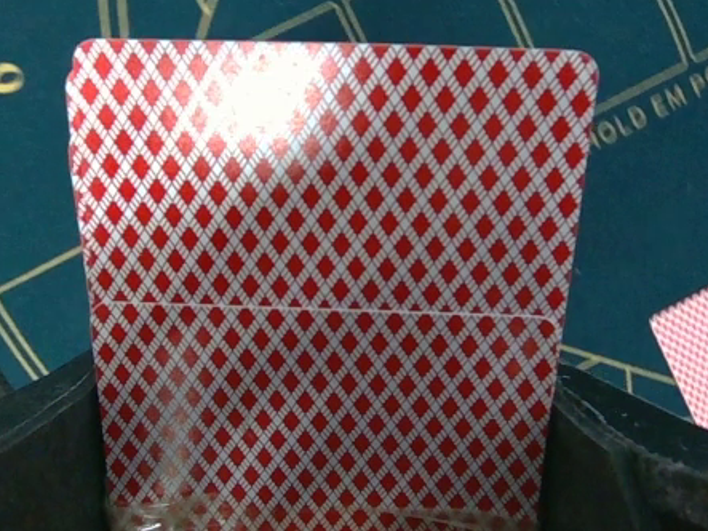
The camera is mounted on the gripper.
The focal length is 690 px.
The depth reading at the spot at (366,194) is 0.09 meters.
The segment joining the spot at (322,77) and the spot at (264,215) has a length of 0.02 meters.
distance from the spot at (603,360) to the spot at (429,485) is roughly 0.24 meters
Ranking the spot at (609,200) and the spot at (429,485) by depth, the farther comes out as the spot at (609,200).
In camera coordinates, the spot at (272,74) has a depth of 0.09 meters.
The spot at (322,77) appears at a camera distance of 0.09 meters.
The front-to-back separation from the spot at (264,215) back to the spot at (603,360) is 0.22 meters.
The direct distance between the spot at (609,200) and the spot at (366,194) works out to 0.24 meters.
